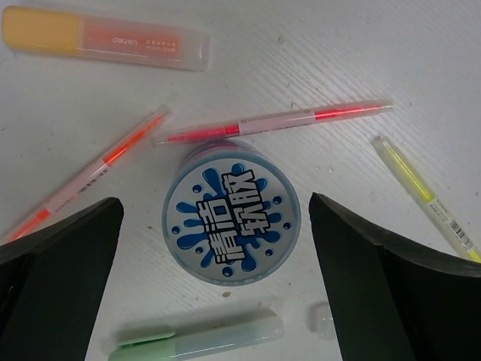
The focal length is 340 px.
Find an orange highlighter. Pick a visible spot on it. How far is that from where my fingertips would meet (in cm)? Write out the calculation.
Where the fingertips would meet: pixel (215, 203), depth ≈ 14.9 cm
Orange highlighter: pixel (30, 30), depth ≈ 18.7 cm
Ahead = object depth − fingertip depth = 18.7 − 14.9 = 3.8 cm
Right of the fingertips ≈ -10.6 cm
Down from the fingertips ≈ -9.3 cm
Distance = √(ahead² + right² + down²) = √(3.8² + (-10.6)² + (-9.3)²) = 14.6 cm
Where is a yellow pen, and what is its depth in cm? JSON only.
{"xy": [395, 161], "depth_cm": 22.3}
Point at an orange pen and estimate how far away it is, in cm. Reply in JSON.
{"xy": [96, 170], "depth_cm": 21.1}
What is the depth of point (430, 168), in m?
0.226
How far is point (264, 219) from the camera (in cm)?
15.4
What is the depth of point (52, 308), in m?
0.090
